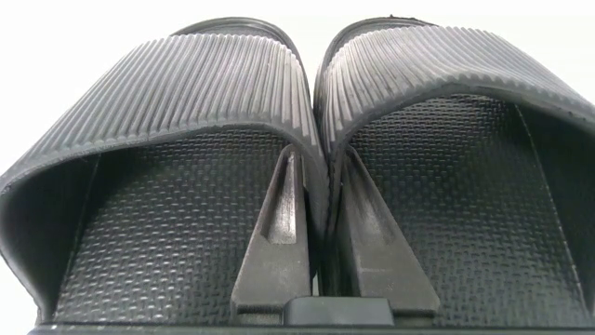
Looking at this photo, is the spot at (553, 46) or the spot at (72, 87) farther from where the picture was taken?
the spot at (72, 87)
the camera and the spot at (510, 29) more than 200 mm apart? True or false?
true
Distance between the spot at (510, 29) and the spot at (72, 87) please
529 mm
